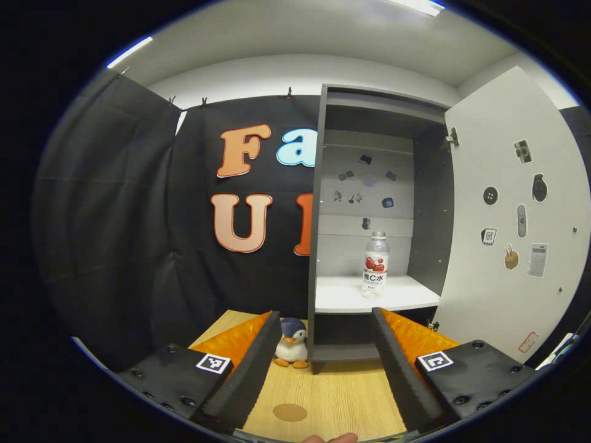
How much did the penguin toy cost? The photo doesn't show what the penguin toy cost, so I can't tell.
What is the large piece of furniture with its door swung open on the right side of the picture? It is a grey and white cabinet.
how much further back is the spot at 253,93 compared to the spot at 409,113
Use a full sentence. The front-to-back separation from the spot at 409,113 back to the spot at 253,93 is 0.558 metres.
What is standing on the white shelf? A clear bottle with a red and white label is standing on the white shelf.
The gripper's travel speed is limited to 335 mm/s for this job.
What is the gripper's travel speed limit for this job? 335 mm/s
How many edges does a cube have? Twelve edges
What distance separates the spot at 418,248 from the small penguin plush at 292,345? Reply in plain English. Straight-line distance, the spot at 418,248 to the small penguin plush at 292,345: 0.565 metres.
